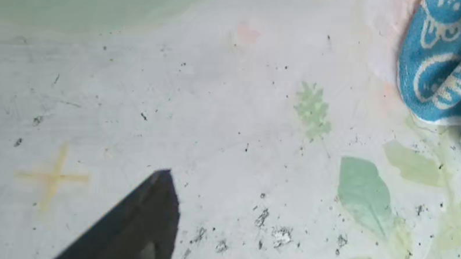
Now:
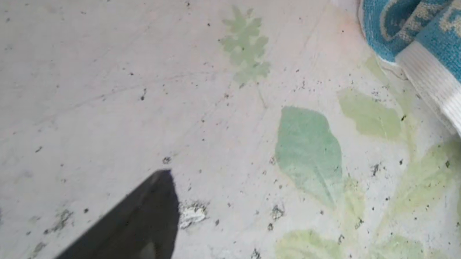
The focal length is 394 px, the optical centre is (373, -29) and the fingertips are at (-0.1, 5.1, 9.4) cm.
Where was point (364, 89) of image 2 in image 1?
[405, 142]
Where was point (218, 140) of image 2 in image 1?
[297, 181]
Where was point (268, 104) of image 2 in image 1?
[331, 154]
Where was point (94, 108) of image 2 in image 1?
[217, 157]
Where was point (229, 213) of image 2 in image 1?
[306, 238]
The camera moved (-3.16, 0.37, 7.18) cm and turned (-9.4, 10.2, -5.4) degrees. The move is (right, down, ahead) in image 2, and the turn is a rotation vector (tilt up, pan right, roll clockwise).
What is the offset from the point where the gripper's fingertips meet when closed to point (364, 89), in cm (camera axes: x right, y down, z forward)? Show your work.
In image 1: (405, 142)
Lens distortion: small
Corrected for the turn = (405, 142) rotated by (9.4, -10.2, 5.4) degrees = (322, 69)
Disparity in x = 322 - 364 = -42 px
Pixels from centre = 322 - 373 = -51 px
Depth = (focal length · move right - pixels from centre · move ahead) / disparity = (394 · (-3.16) - (-51) · 7.18) / (-42) = (-1245.04 - (-366.18)) / (-42) = -878.86 / (-42) = 20.9 cm
Right of the camera ≈ -0.5 cm
Down from the camera ≈ 5.9 cm
Offset = (right, down, depth) - fingertips = (-0.5, 5.9, 20.9) - (-0.1, 5.1, 9.4) = (-0.4, 0.8, 11.5) cm
Between the fingers? no
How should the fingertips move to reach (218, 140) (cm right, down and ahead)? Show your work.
In image 1: (297, 181)
Lens distortion: small, but non-square pixels can throw off triangulation
Estimated depth ≈ 17.8 cm
Right of the camera ≈ -7.0 cm
Down from the camera ≈ 7.2 cm
Offset = (right, down, depth) - fingertips = (-7.0, 7.2, 17.8) - (-0.1, 5.1, 9.4) = (-6.9, 2.1, 8.4) cm
Between the fingers? no
